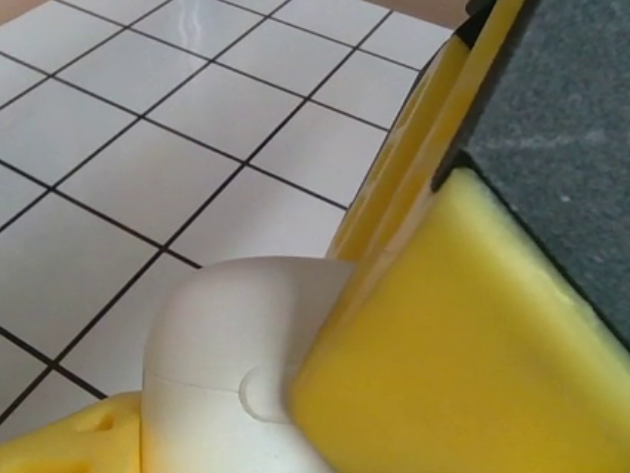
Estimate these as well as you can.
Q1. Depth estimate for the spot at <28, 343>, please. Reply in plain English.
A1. Maybe 32.7 cm.

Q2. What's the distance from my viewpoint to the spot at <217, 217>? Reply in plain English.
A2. Roughly 40.4 cm.

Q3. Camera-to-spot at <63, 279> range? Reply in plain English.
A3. The depth is 35.7 cm.

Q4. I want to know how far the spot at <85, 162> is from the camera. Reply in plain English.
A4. I'd say 42.7 cm.

